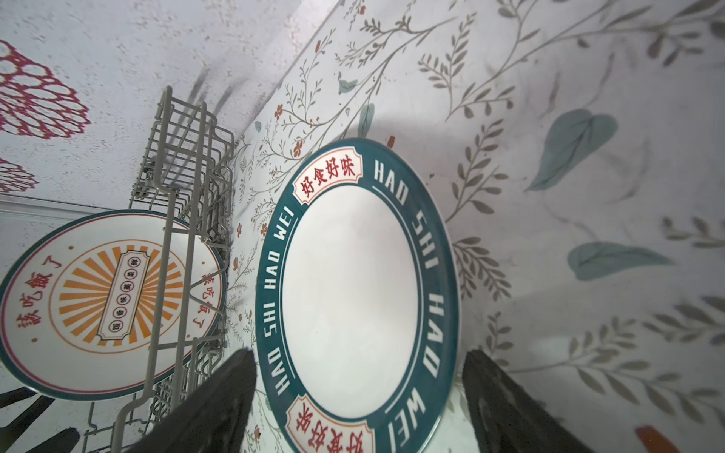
Question: What's the camera depth reading for the spot at pixel <334, 409>? Answer in a sentence.
Answer: From where the picture was taken, the spot at pixel <334, 409> is about 0.148 m away.

Question: I'm wondering how far the spot at pixel <467, 389> is from the spot at pixel <265, 406>. Answer in a sentence.
Answer: Measured point to point, the spot at pixel <265, 406> and the spot at pixel <467, 389> are 0.199 m apart.

Question: Which has the larger distance to the camera, the spot at pixel <111, 374> or the spot at pixel <540, 216>? Answer in a sentence.
Answer: Between the spot at pixel <540, 216> and the spot at pixel <111, 374>, the one that lies farther from the camera is the spot at pixel <111, 374>.

Question: closest to cam between the spot at pixel <379, 21> and the spot at pixel <265, 406>? Answer in a sentence.
Answer: Looking at the spot at pixel <379, 21> and the spot at pixel <265, 406>, the camera sits closer to the spot at pixel <379, 21>.

Question: For the log: distance between the spot at pixel <379, 21> and the spot at pixel <429, 402>? Answer in a sentence.
Answer: Taking depth into account, the spot at pixel <379, 21> and the spot at pixel <429, 402> are 0.220 m apart.

